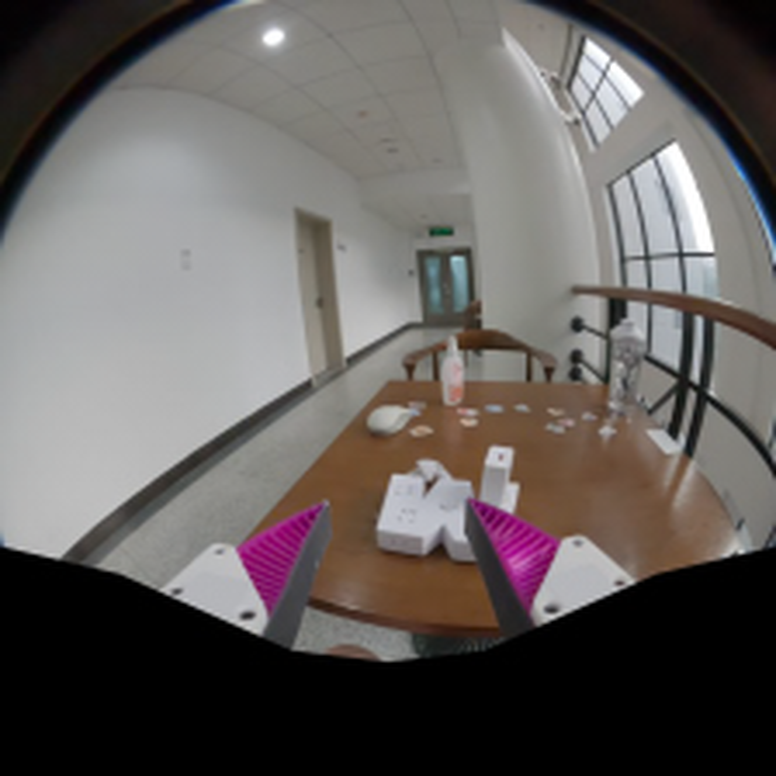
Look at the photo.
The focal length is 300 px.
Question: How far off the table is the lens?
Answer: ~25.7 cm

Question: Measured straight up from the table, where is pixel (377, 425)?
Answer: ~2.5 cm

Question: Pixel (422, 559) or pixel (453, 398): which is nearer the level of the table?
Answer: pixel (422, 559)

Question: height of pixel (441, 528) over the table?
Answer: ~2.7 cm

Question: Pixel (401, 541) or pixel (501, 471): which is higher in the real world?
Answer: pixel (501, 471)

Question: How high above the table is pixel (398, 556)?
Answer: ~0.0 cm

